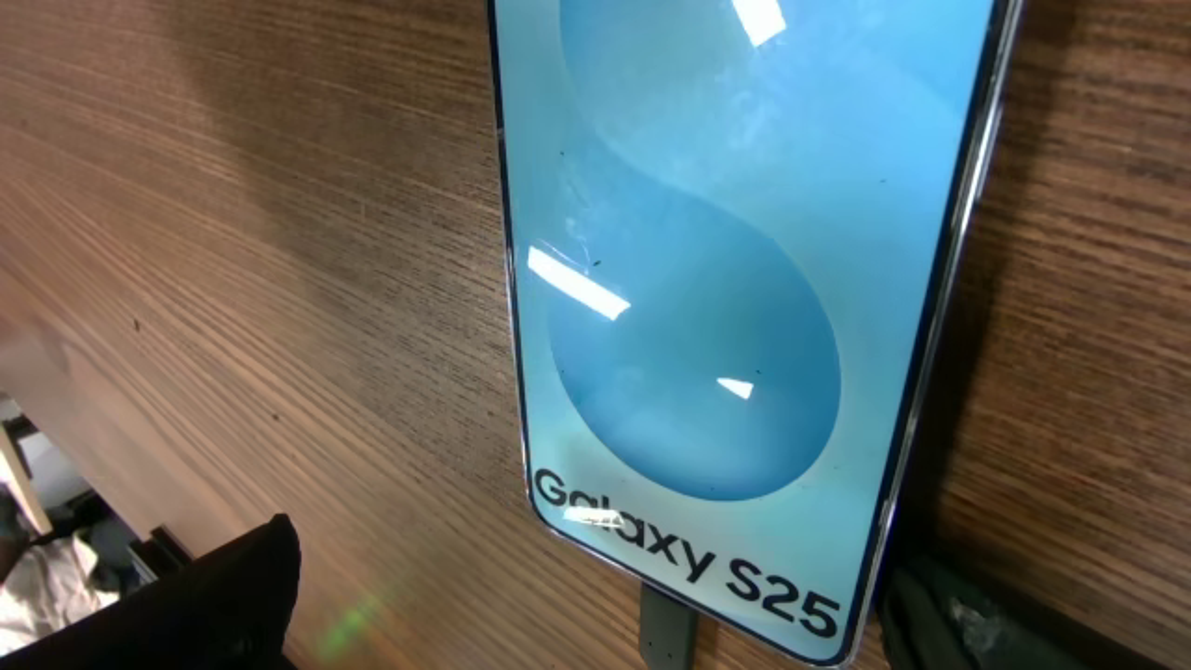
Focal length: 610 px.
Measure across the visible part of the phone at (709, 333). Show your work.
Real size ≈ 6.3 cm
Opposite edges: (514, 333), (936, 333)
Size in the image = 936 - 514 = 422 px
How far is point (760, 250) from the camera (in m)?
0.075
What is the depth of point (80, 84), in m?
0.203
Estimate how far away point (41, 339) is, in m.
0.381
